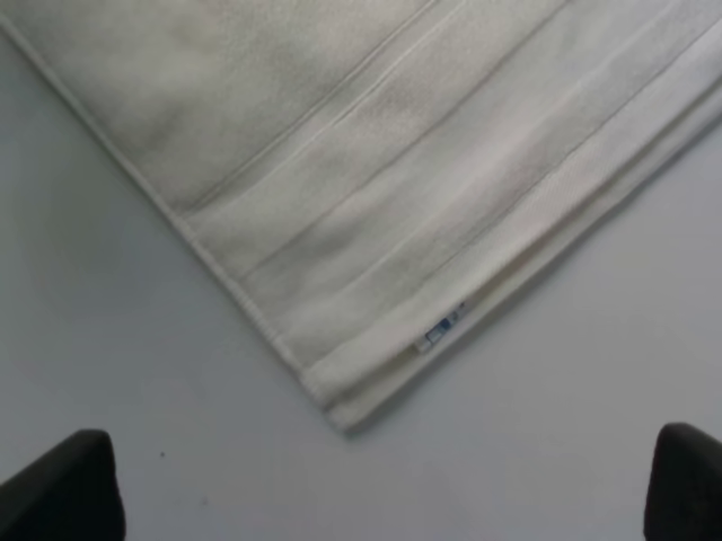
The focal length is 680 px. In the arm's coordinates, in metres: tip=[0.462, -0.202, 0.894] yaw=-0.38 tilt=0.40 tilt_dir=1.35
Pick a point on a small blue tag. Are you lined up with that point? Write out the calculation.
Small blue tag: at (439, 331)
Going straight down, the gripper lands at: (396, 351)
Gap right in the picture ≈ 0.018 m
Gap up in the picture ≈ 0.008 m
Picture right, in the arm's axes = (cos(yaw), sin(yaw)) = (cos(-0.38), sin(-0.38)) = (0.929, -0.371)
Picture up, in the arm's axes = (-sin(yaw), cos(yaw)) = (0.371, 0.929)
Move = gap right × picture right + gap up × picture up = 0.018 × (0.929, -0.371) + 0.008 × (0.371, 0.929) = (0.020, 0.001) m
Goal = tip + move = (0.462, -0.202) + (0.020, 0.001) = (0.482, -0.201) m
Distance to move = √(0.020² + 0.001²) = 0.02002 m
Lined up (within 0.02 m)? 0.02002 ≥ 0.02, so no
